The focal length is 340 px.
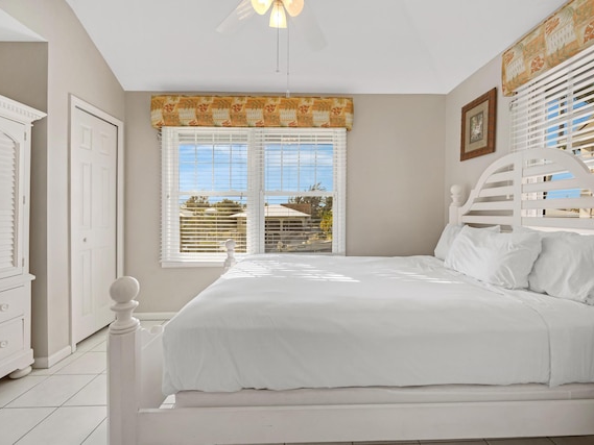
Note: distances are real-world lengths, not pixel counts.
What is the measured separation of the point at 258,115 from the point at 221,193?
0.88 m

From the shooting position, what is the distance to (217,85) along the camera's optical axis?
3458 millimetres

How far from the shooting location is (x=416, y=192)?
356cm

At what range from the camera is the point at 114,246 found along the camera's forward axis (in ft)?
11.3

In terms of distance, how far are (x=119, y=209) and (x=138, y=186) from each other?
303 millimetres

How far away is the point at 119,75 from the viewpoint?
3.37 m

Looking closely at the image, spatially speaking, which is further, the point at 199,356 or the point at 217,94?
the point at 217,94

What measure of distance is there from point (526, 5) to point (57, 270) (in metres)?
3.70

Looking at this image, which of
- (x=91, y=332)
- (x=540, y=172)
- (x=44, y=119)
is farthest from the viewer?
(x=91, y=332)

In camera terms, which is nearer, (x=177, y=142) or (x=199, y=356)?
(x=199, y=356)

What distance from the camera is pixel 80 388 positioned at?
222 centimetres

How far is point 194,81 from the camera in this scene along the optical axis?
11.2 feet

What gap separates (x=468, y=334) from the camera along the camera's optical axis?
4.34 feet

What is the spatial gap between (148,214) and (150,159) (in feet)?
1.83

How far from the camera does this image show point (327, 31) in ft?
9.71

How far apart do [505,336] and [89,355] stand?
9.40 ft

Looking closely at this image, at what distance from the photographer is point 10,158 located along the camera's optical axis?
7.34ft

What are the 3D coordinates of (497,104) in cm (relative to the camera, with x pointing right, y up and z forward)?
(157, 93, 267)

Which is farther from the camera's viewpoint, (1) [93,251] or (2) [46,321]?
(1) [93,251]

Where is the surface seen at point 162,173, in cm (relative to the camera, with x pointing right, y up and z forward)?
(-137, 50, 354)

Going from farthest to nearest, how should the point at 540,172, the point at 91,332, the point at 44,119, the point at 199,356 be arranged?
the point at 91,332 > the point at 44,119 > the point at 540,172 > the point at 199,356

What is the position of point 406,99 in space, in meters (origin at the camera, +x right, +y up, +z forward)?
(1.13, 1.27, 3.52)

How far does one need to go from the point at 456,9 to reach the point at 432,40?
418 millimetres
